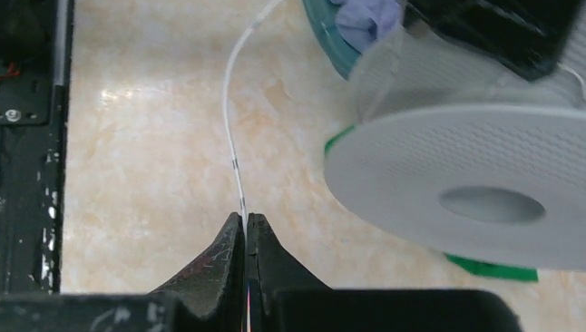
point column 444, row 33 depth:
18.6 cm
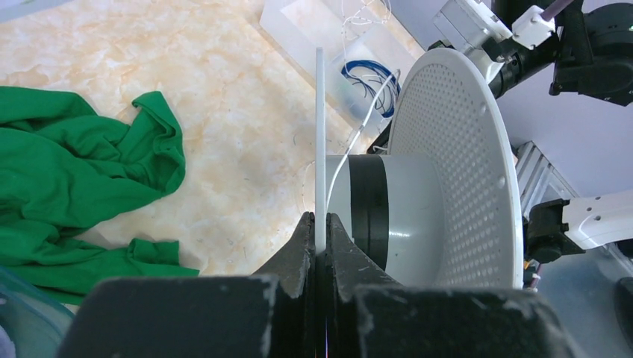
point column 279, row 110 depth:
52.1 cm
